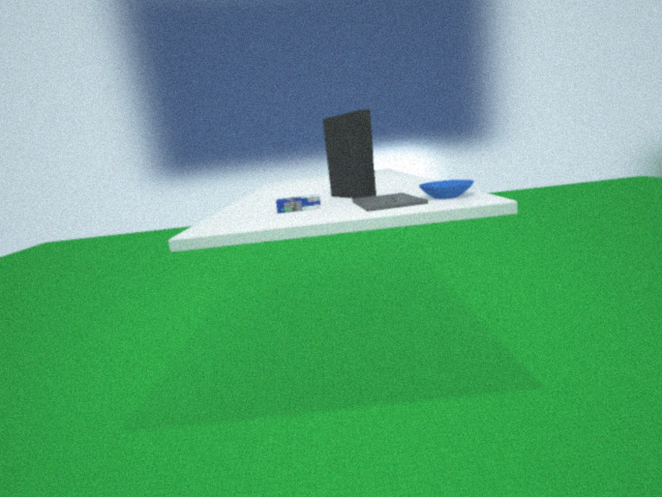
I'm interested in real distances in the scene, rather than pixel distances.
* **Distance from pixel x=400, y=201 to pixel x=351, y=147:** 11.1 in
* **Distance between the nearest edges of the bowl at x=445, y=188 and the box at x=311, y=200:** 10.5 in
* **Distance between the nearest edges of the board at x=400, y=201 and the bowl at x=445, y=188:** 0.8 in
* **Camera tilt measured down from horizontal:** 15°
